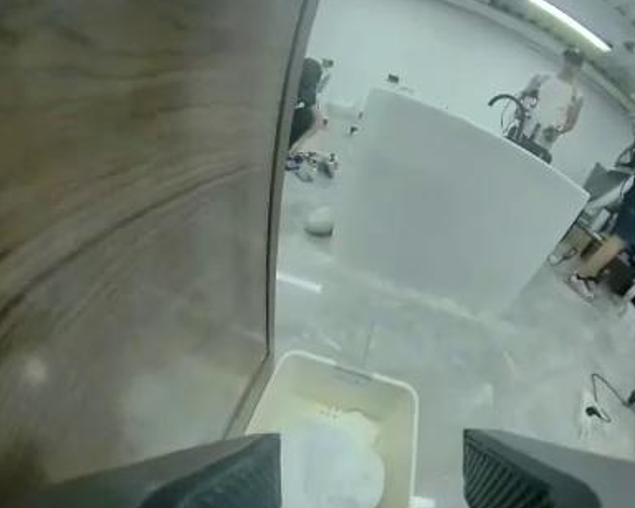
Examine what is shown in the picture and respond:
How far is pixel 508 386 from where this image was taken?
0.563m

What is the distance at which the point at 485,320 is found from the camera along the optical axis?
82.2 centimetres

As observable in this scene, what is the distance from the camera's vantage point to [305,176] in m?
1.669

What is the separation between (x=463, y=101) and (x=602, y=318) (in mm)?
3813

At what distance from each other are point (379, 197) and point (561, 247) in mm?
3084

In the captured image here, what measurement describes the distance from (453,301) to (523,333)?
36.8 centimetres

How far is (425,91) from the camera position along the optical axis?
364.7 centimetres

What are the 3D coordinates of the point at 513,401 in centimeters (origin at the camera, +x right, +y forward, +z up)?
(58.3, 51.8, -43.0)

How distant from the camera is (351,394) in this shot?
0.433m

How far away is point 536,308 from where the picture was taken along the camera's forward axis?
96.9cm

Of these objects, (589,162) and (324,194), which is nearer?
(324,194)

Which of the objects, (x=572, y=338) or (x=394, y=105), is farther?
(x=572, y=338)

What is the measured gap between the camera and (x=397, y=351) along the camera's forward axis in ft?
2.095

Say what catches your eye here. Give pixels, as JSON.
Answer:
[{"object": "wooden cabinet", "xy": [53, 215]}, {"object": "bunched towel", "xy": [334, 482]}]

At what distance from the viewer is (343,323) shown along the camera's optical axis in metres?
0.698

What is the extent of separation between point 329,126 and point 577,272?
3.829 m

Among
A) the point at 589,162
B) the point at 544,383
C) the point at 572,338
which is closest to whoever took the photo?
the point at 544,383

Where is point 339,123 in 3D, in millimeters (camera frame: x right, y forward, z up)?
(281, 3887, 2059)
